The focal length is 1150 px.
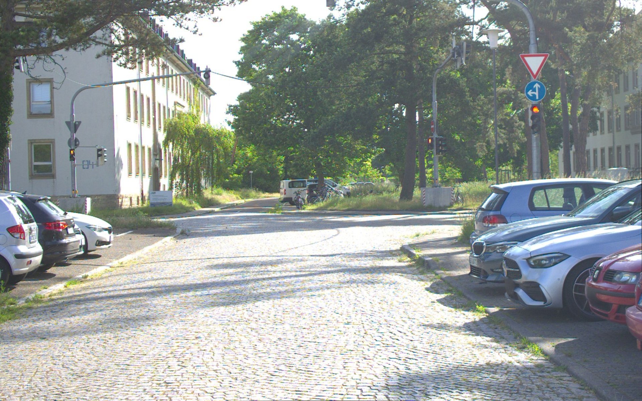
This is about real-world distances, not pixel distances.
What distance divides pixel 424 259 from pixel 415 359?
479 inches

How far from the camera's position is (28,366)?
992 centimetres

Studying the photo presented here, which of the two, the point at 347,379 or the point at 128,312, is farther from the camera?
the point at 128,312

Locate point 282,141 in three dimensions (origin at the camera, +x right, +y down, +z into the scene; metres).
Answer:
(-2.33, -3.52, 73.60)

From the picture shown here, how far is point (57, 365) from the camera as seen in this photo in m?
9.76

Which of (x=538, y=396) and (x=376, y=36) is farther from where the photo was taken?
(x=376, y=36)

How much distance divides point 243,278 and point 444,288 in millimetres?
3385

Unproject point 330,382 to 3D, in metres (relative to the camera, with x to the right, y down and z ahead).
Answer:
(0.09, 1.43, 8.85)

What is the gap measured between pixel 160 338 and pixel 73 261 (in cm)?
877

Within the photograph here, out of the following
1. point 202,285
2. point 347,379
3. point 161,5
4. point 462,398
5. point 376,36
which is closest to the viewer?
point 462,398

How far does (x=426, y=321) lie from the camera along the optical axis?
493 inches

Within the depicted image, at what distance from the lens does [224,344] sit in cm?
1069

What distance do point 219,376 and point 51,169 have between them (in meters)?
61.8

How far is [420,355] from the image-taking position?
1011 centimetres

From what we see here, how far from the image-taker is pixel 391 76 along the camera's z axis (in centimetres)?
6226

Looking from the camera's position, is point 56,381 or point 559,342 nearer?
point 56,381

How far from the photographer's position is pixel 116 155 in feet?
215

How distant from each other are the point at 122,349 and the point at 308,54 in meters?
64.0

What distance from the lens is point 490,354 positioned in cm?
1044

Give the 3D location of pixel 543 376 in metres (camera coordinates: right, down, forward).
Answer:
(1.82, 1.45, 9.28)

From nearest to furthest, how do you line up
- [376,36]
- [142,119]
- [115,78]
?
[376,36] < [115,78] < [142,119]

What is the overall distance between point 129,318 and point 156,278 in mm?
5690

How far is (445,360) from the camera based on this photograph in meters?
9.91
